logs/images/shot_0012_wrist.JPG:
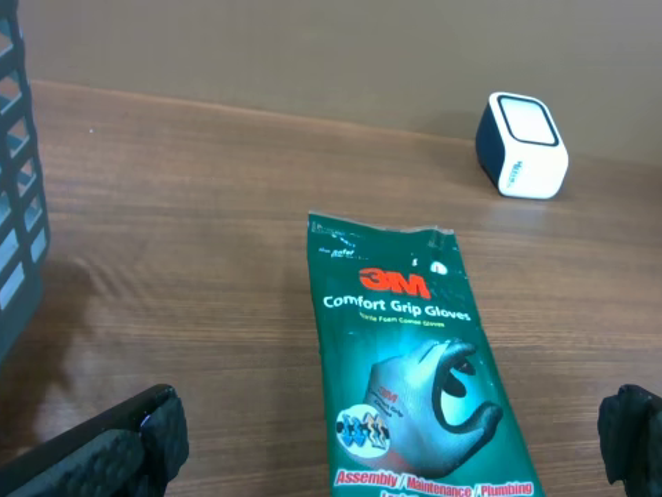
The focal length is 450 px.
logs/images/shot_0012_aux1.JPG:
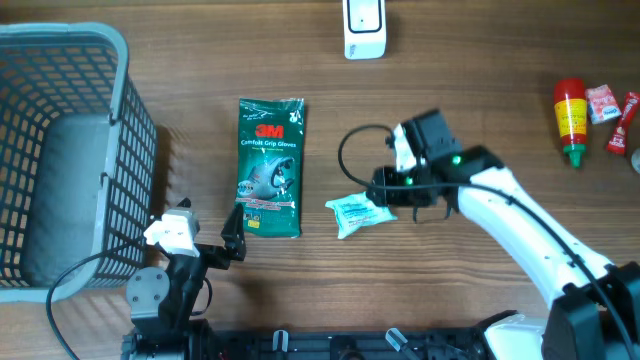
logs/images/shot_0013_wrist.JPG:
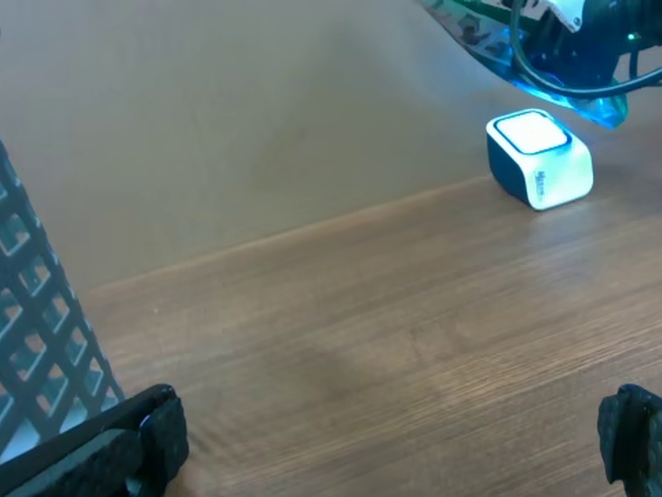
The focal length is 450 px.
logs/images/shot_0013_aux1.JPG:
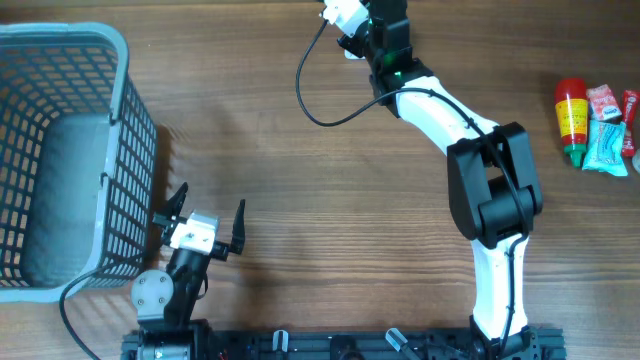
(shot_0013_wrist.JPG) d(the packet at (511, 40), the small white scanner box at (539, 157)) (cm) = 16.1
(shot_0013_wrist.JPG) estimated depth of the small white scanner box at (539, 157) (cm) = 51.1
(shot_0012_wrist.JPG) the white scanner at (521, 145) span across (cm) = 11.1
